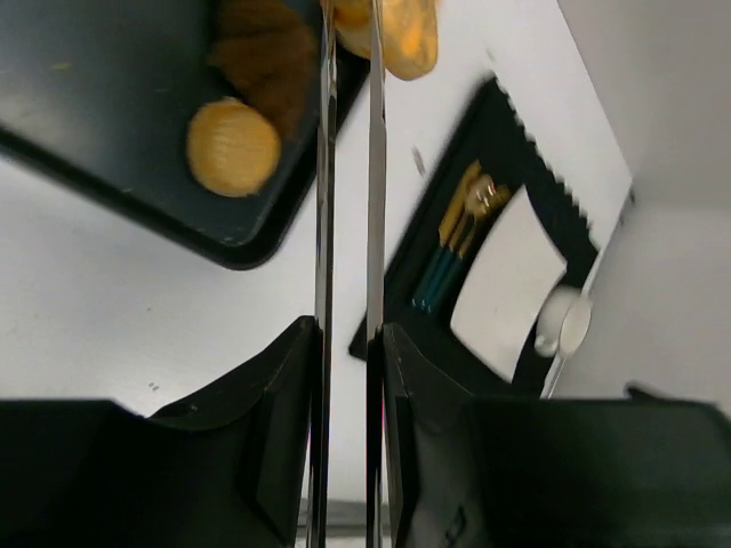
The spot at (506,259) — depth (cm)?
The spot at (506,259) has a depth from the camera of 62.0cm.
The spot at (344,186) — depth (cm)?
The spot at (344,186) has a depth from the camera of 42.9cm.
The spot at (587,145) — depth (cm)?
The spot at (587,145) has a depth from the camera of 73.0cm.
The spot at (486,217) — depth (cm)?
The spot at (486,217) has a depth from the camera of 57.1cm.
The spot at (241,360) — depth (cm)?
The spot at (241,360) has a depth from the camera of 39.9cm.
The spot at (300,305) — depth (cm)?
The spot at (300,305) has a depth from the camera of 42.8cm.
